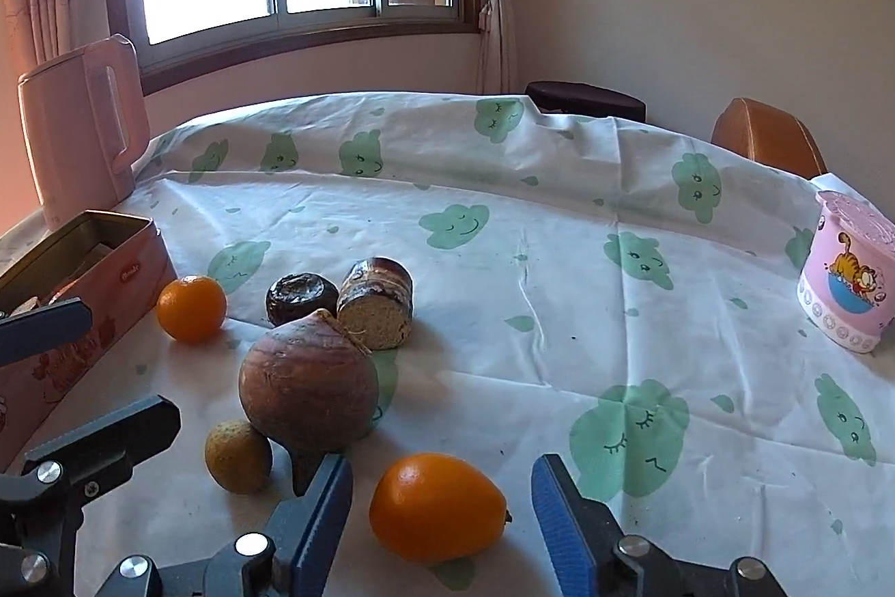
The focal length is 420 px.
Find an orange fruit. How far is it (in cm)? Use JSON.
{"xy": [435, 511], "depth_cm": 10.9}
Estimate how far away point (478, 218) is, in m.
0.28
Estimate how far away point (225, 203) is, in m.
0.32
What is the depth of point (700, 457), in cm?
14.3
